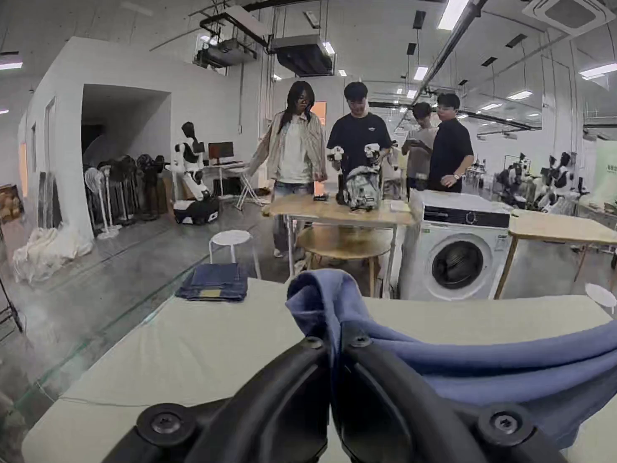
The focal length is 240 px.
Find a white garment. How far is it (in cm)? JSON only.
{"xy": [295, 167], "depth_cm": 189.5}
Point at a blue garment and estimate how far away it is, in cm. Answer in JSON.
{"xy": [212, 281], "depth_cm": 85.9}
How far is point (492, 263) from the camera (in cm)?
128.6
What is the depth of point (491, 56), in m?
5.941
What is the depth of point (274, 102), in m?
5.939
